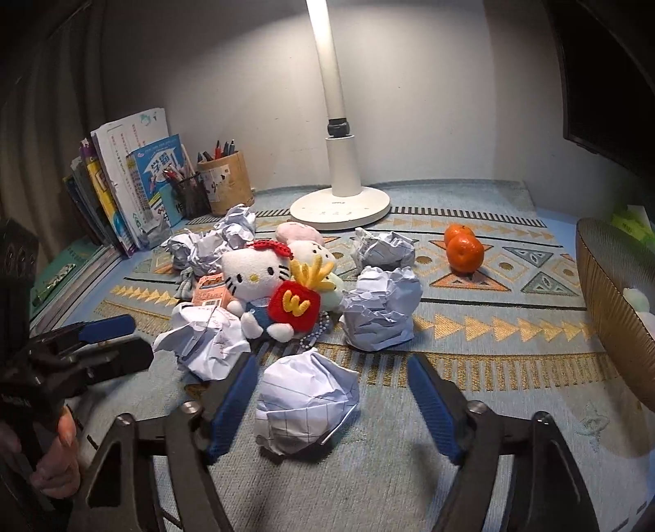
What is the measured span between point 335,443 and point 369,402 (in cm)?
3.6

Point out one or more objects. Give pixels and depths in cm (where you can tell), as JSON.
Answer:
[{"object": "white cat plush", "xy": [254, 274], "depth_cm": 18.9}, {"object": "woven basket", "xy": [614, 311]}, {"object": "patterned mat", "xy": [491, 336], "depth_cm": 17.3}]

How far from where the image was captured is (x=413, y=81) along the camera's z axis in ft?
0.985

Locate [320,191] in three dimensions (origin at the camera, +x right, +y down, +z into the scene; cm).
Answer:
(-1.7, -17.9, 43.6)

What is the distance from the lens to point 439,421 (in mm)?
75

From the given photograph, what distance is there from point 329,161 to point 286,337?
1.020ft

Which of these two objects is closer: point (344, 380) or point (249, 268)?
point (344, 380)

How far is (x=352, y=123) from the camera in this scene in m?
0.382

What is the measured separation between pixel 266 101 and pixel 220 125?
125 millimetres

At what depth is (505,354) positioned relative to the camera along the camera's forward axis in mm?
157

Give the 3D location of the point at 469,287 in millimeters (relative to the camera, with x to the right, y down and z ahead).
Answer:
(137, -2, 221)

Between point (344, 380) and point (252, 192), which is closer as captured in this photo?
point (344, 380)

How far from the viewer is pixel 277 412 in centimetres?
12.5

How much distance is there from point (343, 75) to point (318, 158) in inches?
6.96

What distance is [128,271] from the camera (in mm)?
363

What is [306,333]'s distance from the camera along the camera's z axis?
19.5 centimetres

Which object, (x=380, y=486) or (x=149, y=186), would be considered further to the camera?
(x=149, y=186)

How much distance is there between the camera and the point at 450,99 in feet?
0.987
